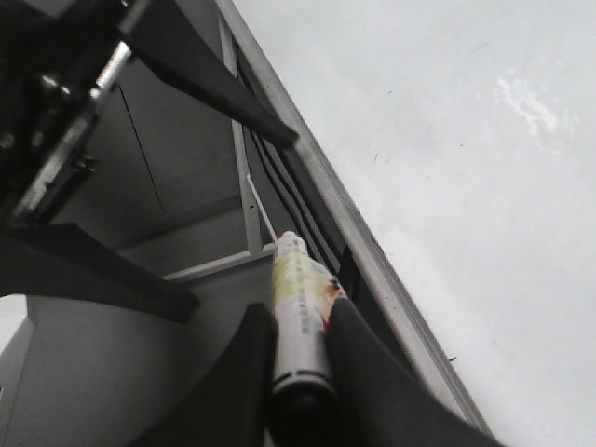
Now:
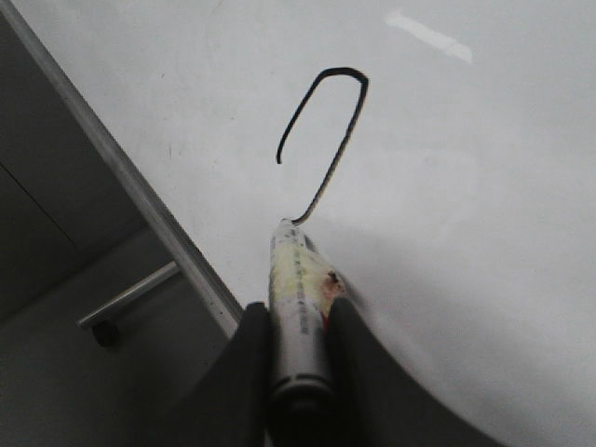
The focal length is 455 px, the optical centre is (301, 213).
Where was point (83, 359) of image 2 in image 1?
[140, 318]
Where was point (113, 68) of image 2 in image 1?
[331, 74]
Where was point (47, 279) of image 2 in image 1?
[130, 236]
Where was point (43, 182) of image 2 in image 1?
[161, 149]
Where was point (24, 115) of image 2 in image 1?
[169, 87]
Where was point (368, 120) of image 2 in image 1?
out of view
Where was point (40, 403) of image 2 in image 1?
[92, 346]
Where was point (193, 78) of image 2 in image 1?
[425, 102]
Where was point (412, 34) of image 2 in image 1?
out of view
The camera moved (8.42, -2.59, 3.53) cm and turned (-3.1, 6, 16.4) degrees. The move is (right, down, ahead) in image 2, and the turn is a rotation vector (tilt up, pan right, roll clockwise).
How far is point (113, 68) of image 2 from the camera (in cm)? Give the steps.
Match in image 1: (331, 74)
Lens distortion: small
With the camera's turn undone = (331, 74) rotated by (3.1, -6, -16.4) degrees = (239, 50)
Disparity in x = 239 - 113 = 126 px
Pixels from centre = 239 - 301 = -62 px
Depth = (focal length * move right - pixels from centre * move ahead) / disparity = (455 * 8.42 - (-62) * 3.53) / 126 = (3831.1 - (-218.86)) / 126 = 4049.96 / 126 = 32.1 cm
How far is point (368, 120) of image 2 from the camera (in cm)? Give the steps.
Match in image 1: out of view, so can't triangulate
Depth by eye: about 17.9 cm
